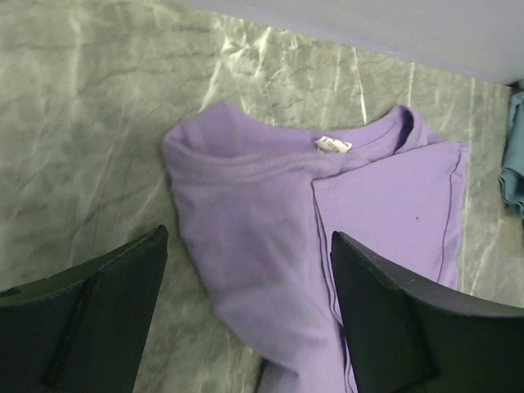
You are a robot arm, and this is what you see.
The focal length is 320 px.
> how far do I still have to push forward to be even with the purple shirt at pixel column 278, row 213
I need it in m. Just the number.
0.031
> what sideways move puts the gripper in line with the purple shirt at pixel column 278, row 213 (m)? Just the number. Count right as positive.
0.016
